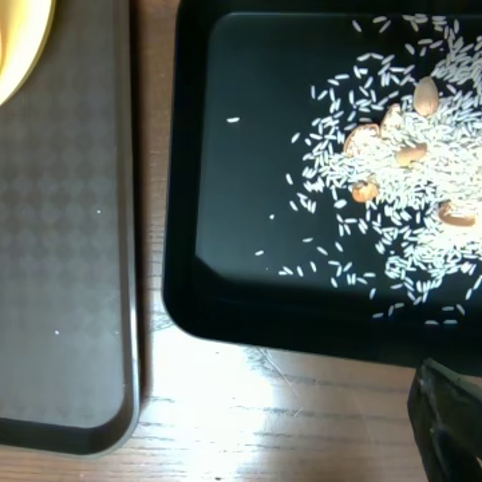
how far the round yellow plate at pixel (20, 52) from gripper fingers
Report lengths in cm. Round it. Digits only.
22
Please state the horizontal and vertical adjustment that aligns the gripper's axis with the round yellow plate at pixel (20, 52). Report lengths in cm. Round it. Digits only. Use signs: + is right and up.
(-10, 7)
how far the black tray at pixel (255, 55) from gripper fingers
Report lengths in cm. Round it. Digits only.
20
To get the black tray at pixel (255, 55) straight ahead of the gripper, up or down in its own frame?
up
